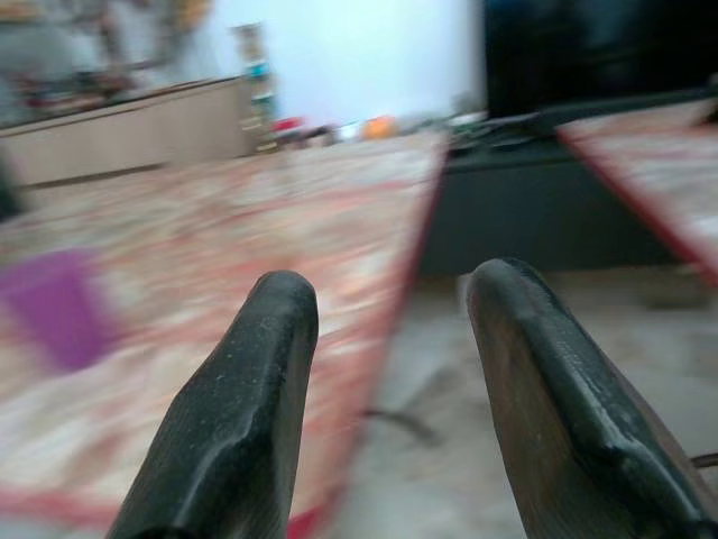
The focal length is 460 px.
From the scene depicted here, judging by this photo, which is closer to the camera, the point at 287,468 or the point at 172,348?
the point at 287,468

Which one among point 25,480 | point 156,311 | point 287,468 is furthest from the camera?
point 156,311

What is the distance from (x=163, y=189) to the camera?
888 mm

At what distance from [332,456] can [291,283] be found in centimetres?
15.8

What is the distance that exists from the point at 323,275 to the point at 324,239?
8.9 cm

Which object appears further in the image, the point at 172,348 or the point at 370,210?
the point at 370,210

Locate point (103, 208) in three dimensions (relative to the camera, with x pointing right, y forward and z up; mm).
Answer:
(-480, 834, 113)

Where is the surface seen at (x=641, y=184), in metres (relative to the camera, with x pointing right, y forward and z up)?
(0.306, 0.500, 0.094)

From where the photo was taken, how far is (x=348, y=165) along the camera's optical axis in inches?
31.97

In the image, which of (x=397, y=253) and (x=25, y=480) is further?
(x=397, y=253)

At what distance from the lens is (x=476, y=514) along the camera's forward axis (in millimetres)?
924

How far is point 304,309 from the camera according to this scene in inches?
3.39

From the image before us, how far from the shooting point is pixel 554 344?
6.8 cm

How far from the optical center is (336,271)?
419 millimetres

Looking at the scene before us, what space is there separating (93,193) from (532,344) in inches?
42.94

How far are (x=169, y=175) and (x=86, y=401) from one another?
78.0 centimetres

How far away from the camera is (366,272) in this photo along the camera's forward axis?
0.406 metres

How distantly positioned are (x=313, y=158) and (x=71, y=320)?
0.650 meters

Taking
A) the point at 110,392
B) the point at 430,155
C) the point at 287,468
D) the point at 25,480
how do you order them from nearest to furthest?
the point at 287,468
the point at 25,480
the point at 110,392
the point at 430,155

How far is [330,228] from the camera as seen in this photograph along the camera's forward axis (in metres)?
0.527

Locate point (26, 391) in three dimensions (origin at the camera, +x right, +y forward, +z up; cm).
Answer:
(-24.5, 32.8, -8.8)

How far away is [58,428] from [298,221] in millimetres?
344

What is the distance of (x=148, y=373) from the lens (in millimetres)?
322
